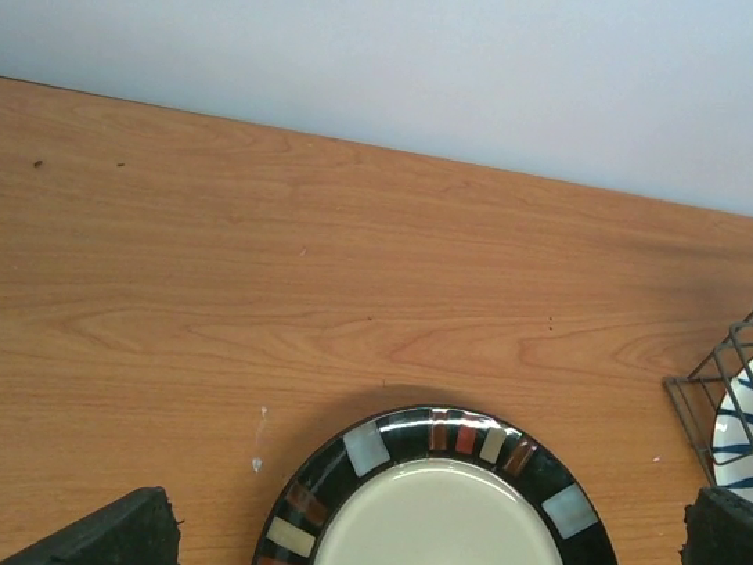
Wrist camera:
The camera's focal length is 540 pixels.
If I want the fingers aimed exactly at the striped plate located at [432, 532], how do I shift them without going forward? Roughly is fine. right 0 cm and down 18 cm
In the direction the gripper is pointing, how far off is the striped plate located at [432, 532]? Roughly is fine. 17 cm
